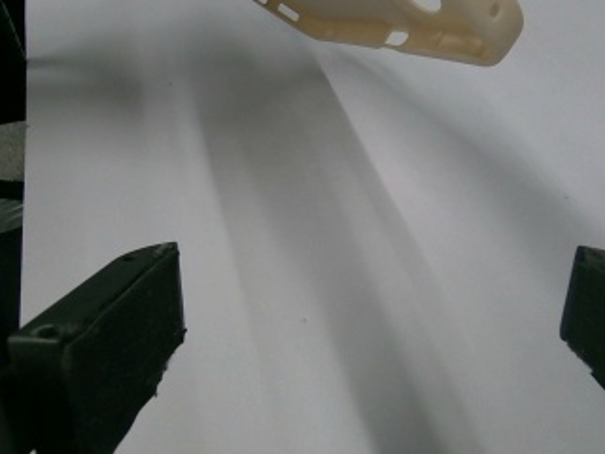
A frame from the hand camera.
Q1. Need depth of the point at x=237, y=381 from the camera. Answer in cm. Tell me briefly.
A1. The point at x=237, y=381 lies at roughly 17.5 cm from the camera.

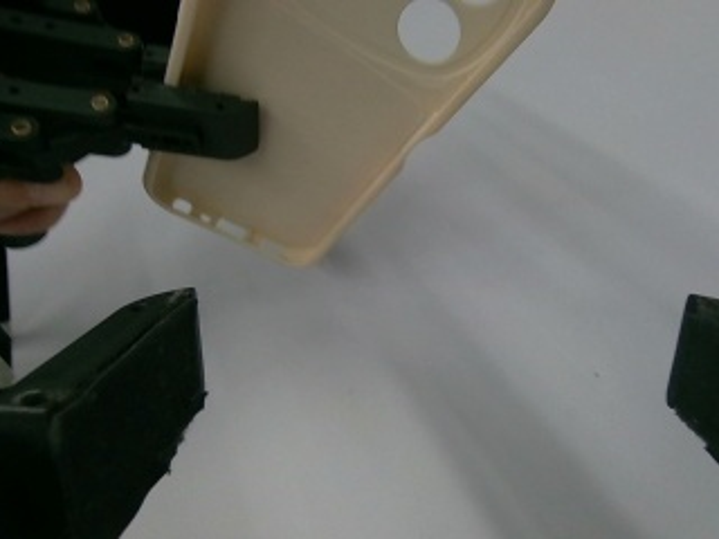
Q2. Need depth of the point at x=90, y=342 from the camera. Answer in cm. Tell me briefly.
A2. The point at x=90, y=342 lies at roughly 7.1 cm from the camera.

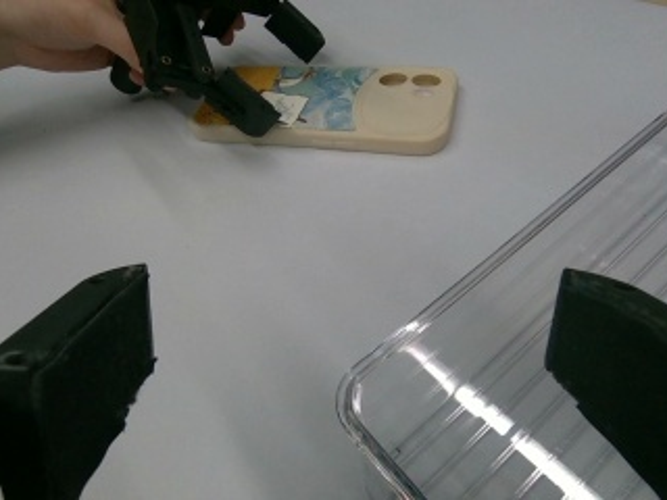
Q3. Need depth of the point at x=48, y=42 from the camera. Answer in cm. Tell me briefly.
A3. The point at x=48, y=42 lies at roughly 28.6 cm from the camera.

